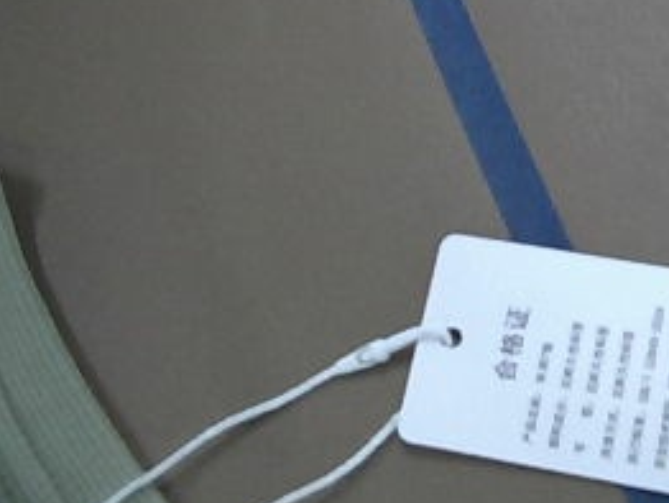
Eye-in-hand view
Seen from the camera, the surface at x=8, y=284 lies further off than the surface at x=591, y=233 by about 3.7 cm.
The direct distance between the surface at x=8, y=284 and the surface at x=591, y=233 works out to 12.0 cm.
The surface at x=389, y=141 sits 23.7 cm from the camera.
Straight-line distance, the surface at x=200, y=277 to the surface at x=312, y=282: 2.4 cm.
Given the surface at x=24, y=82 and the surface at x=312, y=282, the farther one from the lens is the surface at x=24, y=82.
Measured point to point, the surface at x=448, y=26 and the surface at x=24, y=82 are 9.6 cm apart.
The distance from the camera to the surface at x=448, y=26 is 24.2 cm.
